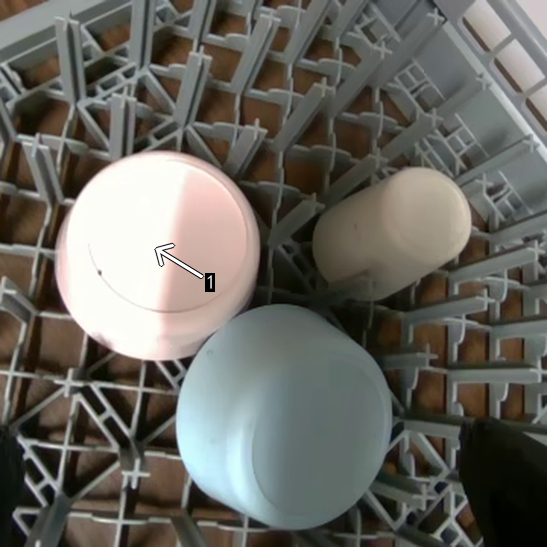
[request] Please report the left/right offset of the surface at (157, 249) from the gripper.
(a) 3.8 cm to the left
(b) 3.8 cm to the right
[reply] a
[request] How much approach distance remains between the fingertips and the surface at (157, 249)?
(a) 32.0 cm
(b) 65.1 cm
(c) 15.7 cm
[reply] c
